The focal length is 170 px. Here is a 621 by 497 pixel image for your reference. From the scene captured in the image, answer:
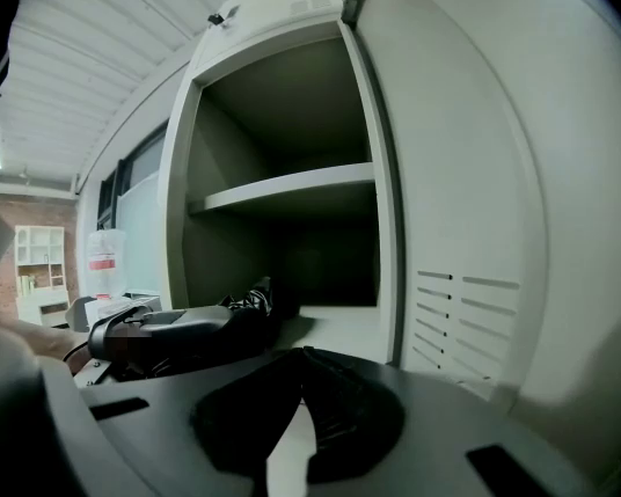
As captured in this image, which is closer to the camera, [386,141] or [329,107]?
[386,141]

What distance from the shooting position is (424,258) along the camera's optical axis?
4.06 inches

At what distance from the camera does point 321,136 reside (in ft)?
1.404

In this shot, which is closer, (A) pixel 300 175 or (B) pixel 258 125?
(A) pixel 300 175

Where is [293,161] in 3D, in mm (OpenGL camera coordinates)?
(-54, 287, -546)

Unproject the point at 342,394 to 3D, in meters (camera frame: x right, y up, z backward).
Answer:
(0.015, -0.066, -0.064)

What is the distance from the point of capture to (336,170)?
7.18 inches

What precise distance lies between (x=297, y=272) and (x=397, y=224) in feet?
1.499

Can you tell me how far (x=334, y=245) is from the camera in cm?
52.9

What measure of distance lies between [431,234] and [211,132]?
0.360 m

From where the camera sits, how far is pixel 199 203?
23.2cm

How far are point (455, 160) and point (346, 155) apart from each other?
0.500 metres

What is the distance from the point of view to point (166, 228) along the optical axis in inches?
7.18

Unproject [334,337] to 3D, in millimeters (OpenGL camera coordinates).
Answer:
(35, -128, -232)

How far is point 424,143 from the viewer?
0.299ft

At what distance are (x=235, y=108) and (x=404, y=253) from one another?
0.397 m

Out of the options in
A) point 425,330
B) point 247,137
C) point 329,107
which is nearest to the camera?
point 425,330

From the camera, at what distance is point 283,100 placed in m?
0.285

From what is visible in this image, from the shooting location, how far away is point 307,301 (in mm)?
431

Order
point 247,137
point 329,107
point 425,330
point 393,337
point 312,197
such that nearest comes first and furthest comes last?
point 425,330
point 393,337
point 312,197
point 329,107
point 247,137

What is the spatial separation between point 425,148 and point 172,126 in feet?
1.045

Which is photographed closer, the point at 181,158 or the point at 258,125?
the point at 181,158

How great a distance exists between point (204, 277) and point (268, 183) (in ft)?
0.575
